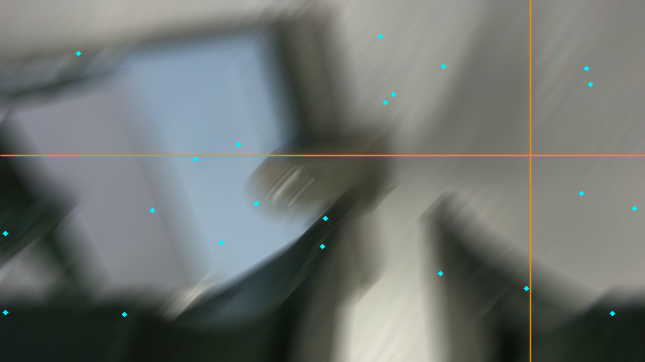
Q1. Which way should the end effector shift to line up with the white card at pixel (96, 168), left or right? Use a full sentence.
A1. To center on the white card at pixel (96, 168), the arm must translate left.

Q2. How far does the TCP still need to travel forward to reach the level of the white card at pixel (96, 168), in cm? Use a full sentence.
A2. Along where the gripper points, the separation between its tips and the white card at pixel (96, 168) is 1.6 centimetres.

